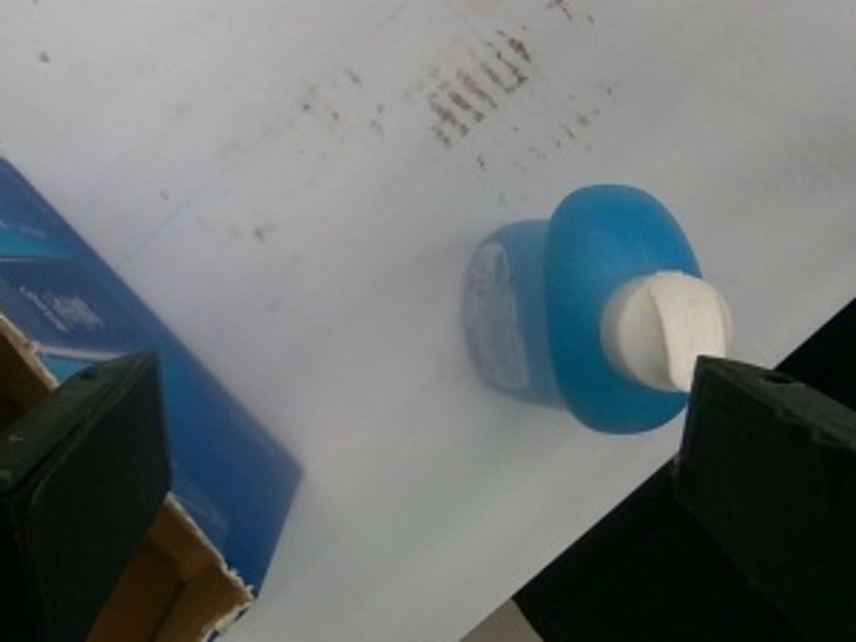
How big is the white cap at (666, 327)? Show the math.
True size ≈ 3.2 cm
Endpoints: (666, 274), (666, 390)
Size in the image = 390 − 274 = 116 px
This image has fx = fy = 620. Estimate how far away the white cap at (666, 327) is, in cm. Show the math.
Distance = focal length × true size ÷ size in the image = 620 × 3.2 ÷ 116 = 17.1 cm
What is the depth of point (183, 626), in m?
0.243
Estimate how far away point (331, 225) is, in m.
0.354
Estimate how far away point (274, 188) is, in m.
0.352
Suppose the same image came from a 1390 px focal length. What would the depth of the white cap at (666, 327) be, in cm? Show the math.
Distance = focal length × true size ÷ size in the image = 1390 × 3.2 ÷ 116 = 38.3 cm
